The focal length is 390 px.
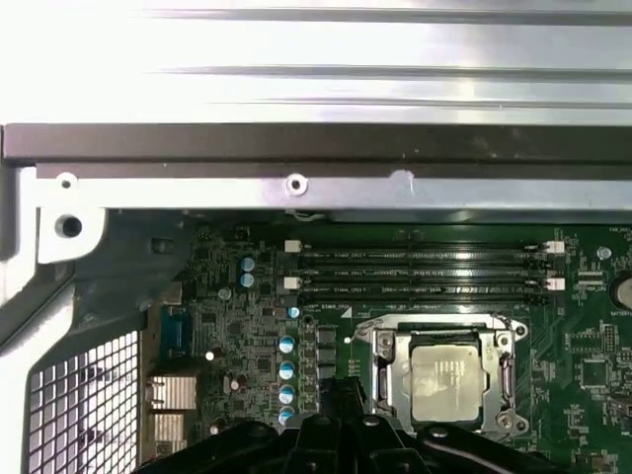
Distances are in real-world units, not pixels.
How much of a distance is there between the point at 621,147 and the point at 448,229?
150 millimetres

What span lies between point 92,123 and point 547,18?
299 millimetres

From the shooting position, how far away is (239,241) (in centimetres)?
23.3

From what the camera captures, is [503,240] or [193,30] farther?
[193,30]

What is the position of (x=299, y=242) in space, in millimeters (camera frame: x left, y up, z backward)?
(8, -1, -217)

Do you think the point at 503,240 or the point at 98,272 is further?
the point at 503,240

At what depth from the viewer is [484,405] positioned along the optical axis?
0.729 ft

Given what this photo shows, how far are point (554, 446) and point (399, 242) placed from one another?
0.152 metres

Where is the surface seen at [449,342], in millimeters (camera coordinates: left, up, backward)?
(-78, -58, -225)

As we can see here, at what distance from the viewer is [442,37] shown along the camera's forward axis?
261 millimetres

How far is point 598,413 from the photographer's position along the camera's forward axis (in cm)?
23.0

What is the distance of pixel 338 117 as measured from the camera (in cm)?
26.2

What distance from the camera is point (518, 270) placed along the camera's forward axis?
230 millimetres

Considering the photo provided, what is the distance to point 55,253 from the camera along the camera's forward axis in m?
0.086

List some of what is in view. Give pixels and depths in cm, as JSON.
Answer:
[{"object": "cpu", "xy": [444, 379], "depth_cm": 22.2}]

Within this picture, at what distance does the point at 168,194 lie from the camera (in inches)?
3.33

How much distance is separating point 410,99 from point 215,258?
0.539 feet
